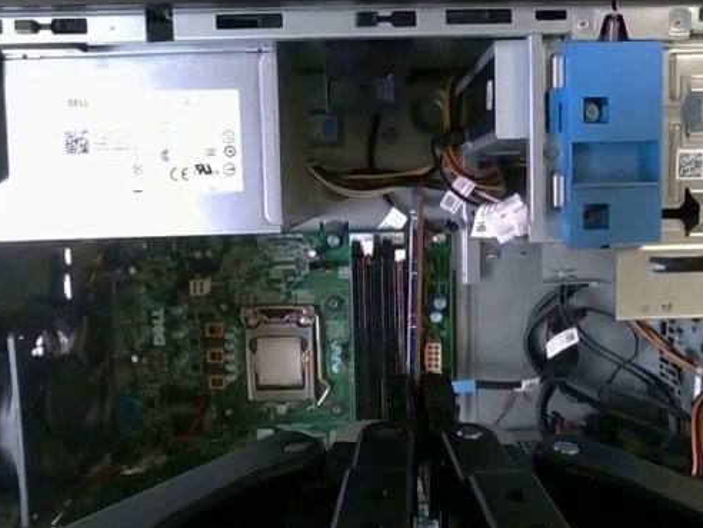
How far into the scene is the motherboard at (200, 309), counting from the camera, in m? 0.395 m
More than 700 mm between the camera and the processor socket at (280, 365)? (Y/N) N
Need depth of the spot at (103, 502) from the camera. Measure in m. 0.365 m
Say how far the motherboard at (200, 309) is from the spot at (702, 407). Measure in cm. 30.7 cm
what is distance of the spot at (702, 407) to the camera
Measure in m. 0.280 m
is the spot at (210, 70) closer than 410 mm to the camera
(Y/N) Y
